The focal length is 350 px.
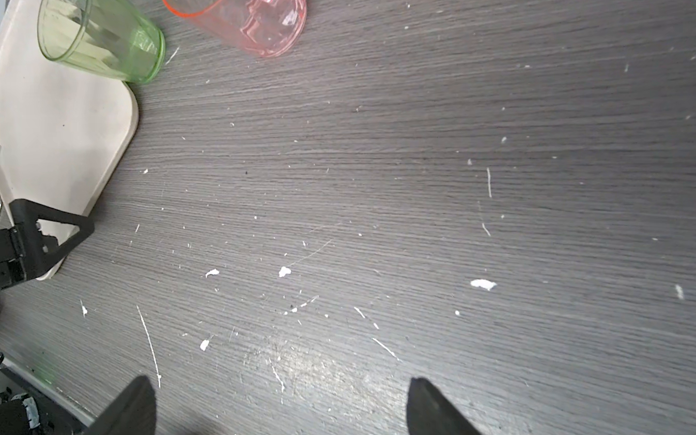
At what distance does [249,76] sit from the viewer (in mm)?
286

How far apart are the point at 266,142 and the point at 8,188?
453mm

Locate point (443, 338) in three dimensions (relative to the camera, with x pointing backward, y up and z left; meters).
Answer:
(-0.234, -0.069, -0.056)

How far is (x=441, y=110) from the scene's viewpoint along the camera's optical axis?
0.776 feet

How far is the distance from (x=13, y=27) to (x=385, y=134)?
0.626 meters

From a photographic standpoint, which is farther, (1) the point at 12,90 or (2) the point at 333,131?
(1) the point at 12,90

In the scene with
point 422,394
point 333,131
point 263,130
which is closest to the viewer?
point 422,394

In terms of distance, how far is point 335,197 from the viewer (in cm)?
25.7

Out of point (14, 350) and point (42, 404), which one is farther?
point (14, 350)

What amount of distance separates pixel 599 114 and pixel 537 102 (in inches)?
1.13

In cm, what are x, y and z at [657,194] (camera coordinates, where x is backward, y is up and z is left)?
(-20.2, 1.2, -15.0)

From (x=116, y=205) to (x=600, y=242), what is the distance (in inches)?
16.18

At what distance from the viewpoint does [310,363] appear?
0.863ft

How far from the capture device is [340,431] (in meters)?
0.256

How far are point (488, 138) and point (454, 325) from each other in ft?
0.356

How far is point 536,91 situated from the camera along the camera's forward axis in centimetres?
22.0

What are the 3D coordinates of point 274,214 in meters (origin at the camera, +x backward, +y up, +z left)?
(-0.276, 0.003, 0.061)

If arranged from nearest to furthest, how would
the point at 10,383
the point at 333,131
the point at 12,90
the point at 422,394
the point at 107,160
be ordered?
the point at 422,394 < the point at 333,131 < the point at 107,160 < the point at 10,383 < the point at 12,90

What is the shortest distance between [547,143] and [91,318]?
1.481 ft

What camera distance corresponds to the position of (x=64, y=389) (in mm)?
372

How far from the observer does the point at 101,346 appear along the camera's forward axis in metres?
0.350

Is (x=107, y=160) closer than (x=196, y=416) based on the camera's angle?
No

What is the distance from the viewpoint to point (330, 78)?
260 millimetres
